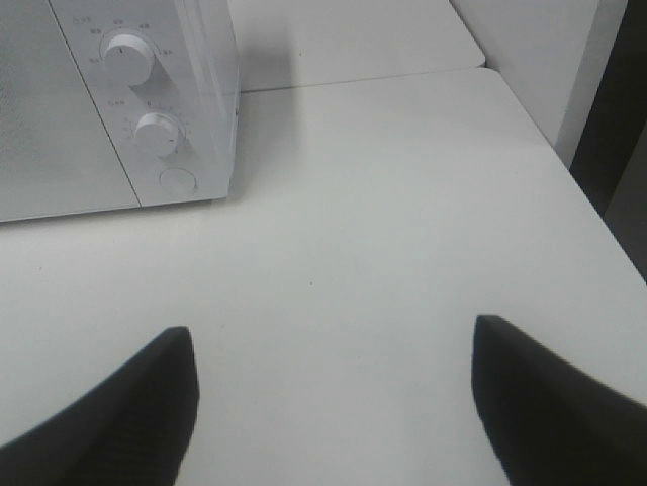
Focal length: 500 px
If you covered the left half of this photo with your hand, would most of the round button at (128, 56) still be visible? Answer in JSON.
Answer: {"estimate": "no"}
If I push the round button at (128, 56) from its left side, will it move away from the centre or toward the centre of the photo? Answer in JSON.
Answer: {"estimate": "toward the centre"}
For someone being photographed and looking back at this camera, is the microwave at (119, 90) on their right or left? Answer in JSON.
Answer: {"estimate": "right"}
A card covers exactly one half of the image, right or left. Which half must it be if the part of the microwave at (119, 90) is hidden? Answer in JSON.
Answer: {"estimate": "left"}
